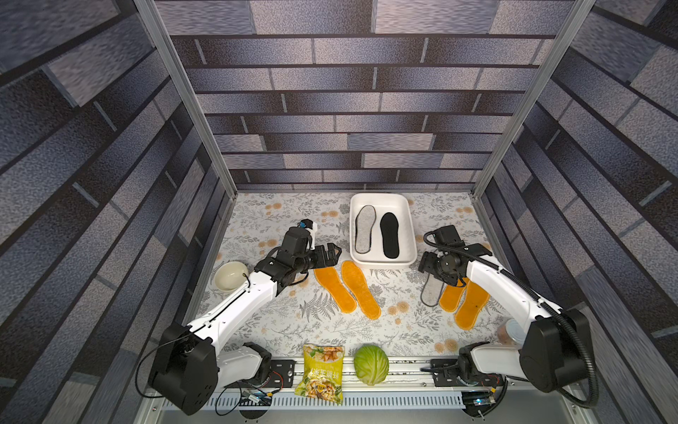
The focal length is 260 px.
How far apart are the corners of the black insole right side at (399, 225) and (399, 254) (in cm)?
13.3
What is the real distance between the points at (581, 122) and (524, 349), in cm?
66.6
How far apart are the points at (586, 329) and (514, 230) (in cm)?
66.7
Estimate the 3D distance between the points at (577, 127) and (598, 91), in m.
0.095
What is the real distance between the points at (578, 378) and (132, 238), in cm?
100.3
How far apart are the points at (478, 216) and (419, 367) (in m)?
0.711
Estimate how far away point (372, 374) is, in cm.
69.4
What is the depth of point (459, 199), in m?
1.210
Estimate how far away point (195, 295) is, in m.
0.967
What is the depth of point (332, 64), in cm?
84.3
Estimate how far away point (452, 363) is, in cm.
77.0
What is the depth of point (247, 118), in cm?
98.8
